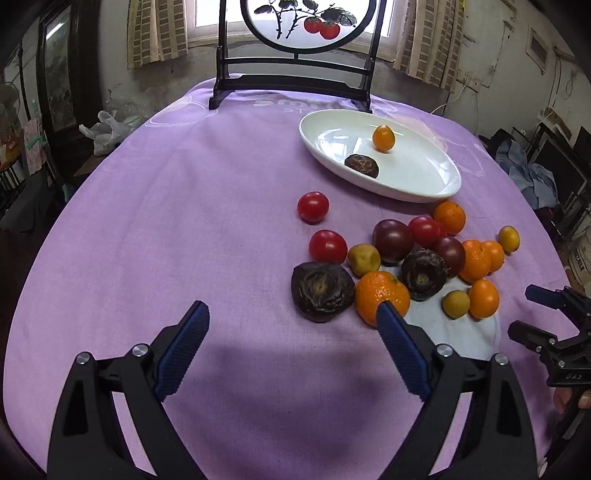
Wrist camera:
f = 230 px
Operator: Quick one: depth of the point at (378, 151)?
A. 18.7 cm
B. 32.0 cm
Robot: B
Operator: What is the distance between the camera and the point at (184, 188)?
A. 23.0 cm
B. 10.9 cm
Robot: A
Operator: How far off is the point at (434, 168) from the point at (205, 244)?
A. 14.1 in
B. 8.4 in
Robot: A
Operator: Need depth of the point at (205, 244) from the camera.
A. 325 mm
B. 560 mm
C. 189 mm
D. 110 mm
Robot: C
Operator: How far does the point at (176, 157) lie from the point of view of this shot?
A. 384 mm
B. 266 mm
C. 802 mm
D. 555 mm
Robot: B
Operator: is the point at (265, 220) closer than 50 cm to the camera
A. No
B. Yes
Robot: B
